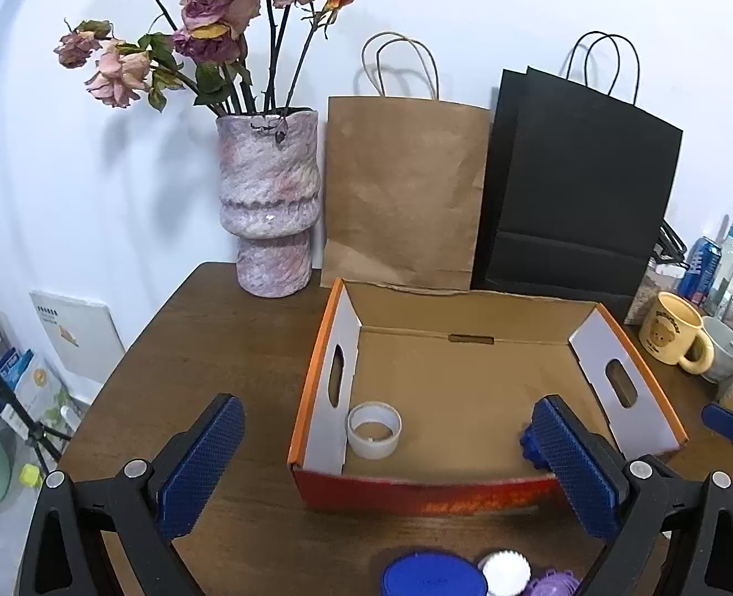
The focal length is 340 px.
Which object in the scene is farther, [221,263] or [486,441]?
[221,263]

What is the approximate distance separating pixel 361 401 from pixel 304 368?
7.3 cm

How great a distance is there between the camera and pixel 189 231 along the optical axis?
1.700ft

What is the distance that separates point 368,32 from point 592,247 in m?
0.40

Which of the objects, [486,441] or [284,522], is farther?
[486,441]

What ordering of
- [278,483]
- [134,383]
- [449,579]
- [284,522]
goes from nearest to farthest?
[449,579] → [284,522] → [278,483] → [134,383]

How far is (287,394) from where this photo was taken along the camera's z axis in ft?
1.03

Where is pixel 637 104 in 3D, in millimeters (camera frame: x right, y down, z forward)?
(409, -298, 333)

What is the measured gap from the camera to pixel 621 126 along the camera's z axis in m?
0.28

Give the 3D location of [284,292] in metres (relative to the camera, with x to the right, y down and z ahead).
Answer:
(-0.108, -0.008, 0.444)

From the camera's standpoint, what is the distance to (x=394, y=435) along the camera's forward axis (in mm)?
252

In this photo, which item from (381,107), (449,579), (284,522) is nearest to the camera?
(449,579)

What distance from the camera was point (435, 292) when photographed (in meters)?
0.36

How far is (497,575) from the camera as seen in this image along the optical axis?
0.16 meters

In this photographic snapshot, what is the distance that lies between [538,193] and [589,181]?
0.07m

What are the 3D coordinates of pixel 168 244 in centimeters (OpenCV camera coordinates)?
(-35.8, -9.5, 53.6)

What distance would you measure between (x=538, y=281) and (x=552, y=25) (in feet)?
1.19

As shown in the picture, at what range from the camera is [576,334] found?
378 mm

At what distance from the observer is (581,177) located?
323mm

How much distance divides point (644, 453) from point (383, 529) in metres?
0.25

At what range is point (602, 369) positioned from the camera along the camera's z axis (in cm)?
31.6

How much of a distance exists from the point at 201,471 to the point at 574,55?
55.8 centimetres

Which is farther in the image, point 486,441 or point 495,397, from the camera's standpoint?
point 495,397
